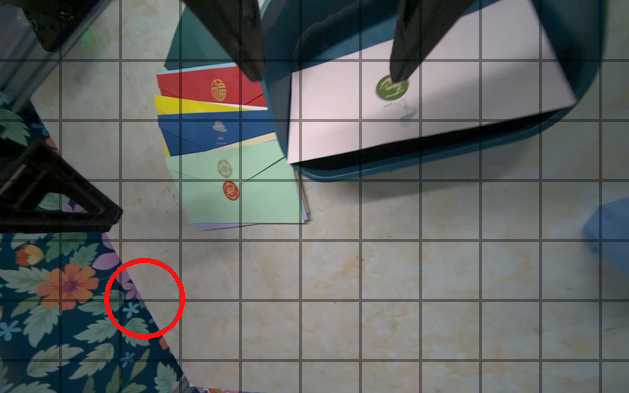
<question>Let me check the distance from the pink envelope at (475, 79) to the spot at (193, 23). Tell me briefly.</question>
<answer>Approximately 19.0 centimeters.</answer>
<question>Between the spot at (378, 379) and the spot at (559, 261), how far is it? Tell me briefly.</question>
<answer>I'd say 30.7 centimeters.</answer>
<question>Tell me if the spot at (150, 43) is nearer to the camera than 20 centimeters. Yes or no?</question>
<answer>no</answer>
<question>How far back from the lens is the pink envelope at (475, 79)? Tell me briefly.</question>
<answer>I'd say 16.8 centimeters.</answer>
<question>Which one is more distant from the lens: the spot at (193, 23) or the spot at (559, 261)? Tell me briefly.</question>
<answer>I think the spot at (559, 261).</answer>
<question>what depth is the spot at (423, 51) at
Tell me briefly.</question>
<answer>Its depth is about 7.4 centimeters.</answer>
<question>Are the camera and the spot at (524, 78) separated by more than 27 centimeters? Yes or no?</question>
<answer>no</answer>
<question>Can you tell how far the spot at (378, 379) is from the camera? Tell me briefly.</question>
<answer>Somewhere near 37.0 centimeters.</answer>
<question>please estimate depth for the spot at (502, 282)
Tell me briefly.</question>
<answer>26.2 centimeters.</answer>
